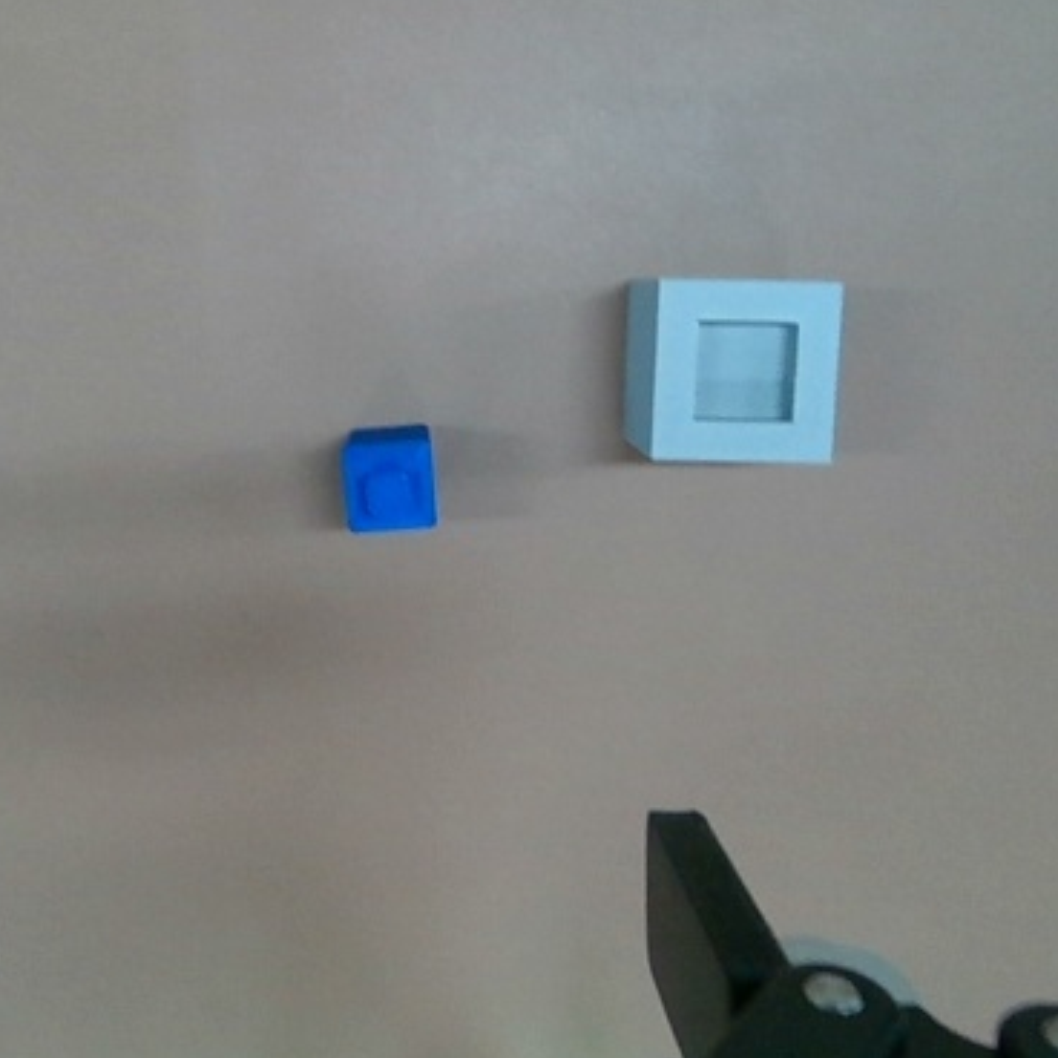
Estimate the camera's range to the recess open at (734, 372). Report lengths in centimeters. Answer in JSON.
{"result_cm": 55.3}
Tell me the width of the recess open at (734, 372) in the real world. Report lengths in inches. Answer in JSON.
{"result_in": 1.9}
